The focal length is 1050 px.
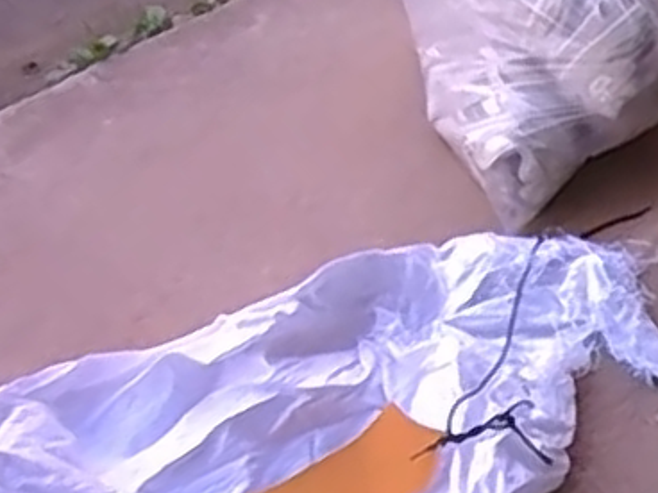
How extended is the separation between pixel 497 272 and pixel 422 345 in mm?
155

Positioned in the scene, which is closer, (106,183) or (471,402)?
(471,402)

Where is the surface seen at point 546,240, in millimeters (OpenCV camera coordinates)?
(265, -7, 1264)

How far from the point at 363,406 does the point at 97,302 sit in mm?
349

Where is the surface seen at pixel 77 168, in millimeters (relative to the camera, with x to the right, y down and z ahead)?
(-324, -103, 1390)

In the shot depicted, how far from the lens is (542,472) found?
994 millimetres

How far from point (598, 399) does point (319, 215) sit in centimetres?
41.1

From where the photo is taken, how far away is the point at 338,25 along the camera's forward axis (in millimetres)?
1623

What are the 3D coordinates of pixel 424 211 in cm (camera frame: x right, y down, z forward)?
(13.0, -4.7, 141.2)

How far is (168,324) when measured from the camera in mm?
1246

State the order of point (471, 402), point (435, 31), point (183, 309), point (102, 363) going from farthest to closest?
point (435, 31), point (183, 309), point (102, 363), point (471, 402)

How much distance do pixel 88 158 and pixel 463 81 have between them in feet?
1.662

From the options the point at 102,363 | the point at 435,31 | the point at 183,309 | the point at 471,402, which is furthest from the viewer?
the point at 435,31

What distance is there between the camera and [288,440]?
107.1 cm

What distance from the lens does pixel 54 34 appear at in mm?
1648

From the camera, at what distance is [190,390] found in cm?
109.9

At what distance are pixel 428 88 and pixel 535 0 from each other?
23.7cm

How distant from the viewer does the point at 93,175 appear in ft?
4.503

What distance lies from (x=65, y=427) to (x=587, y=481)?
0.513 meters

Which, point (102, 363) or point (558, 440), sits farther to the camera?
point (102, 363)

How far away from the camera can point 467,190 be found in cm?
142.1

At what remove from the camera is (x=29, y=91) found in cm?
152.9

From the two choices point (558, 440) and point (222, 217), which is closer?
point (558, 440)
